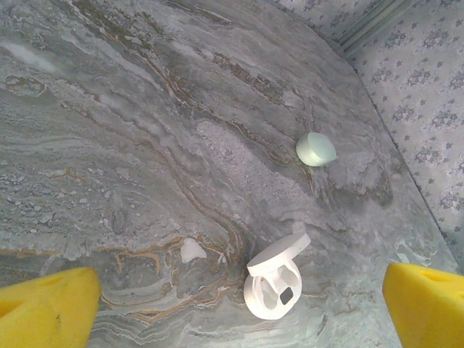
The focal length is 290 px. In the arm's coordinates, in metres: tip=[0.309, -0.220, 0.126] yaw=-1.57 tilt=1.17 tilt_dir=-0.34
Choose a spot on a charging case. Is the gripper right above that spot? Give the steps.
Charging case: pixel (274, 284)
Where the gripper would land: (122, 318)
Error right in the image ≈ 0.107 m
Error up in the image ≈ 0.032 m
Image right, in the arm's axes = (cos(yaw), sin(yaw)) = (cos(-1.57), sin(-1.57)) = (0.001, -1.000)
Image up, in the arm's axes = (-sin(yaw), cos(yaw)) = (1.000, 0.001)
Move = error right × image right + error up × image up = 0.107 × (0.001, -1.000) + 0.032 × (1.000, 0.001) = (0.032, -0.107) m
Goal = tip + move = (0.309, -0.220) + (0.032, -0.107) = (0.341, -0.327) m
Distance to move = √(0.032² + (-0.107)²) = 0.112 m
Lined up (within 0.02 m)? 0.112 ≥ 0.02, so no
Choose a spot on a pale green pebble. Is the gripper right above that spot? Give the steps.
Pale green pebble: pixel (315, 149)
Where the gripper would land: (122, 318)
Error right in the image ≈ 0.181 m
Error up in the image ≈ 0.200 m
Image right, in the arm's axes = (cos(yaw), sin(yaw)) = (cos(-1.57), sin(-1.57)) = (0.001, -1.000)
Image up, in the arm's axes = (-sin(yaw), cos(yaw)) = (1.000, 0.001)
Move = error right × image right + error up × image up = 0.181 × (0.001, -1.000) + 0.200 × (1.000, 0.001) = (0.200, -0.181) m
Goal = tip + move = (0.309, -0.220) + (0.200, -0.181) = (0.509, -0.401) m
Distance to move = √(0.200² + (-0.181)²) = 0.270 m
Lined up (within 0.02 m)? 0.270 ≥ 0.02, so no
